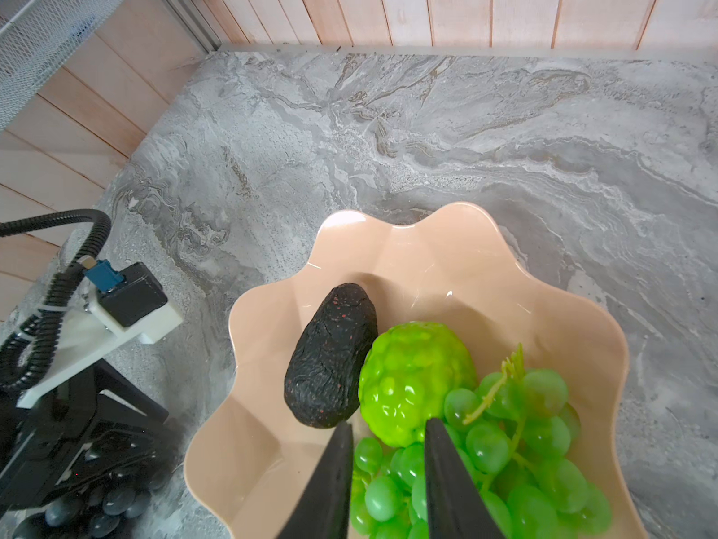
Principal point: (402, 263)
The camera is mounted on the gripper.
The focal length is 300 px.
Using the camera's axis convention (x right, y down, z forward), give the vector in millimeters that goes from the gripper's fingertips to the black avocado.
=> [-38, 18, 91]
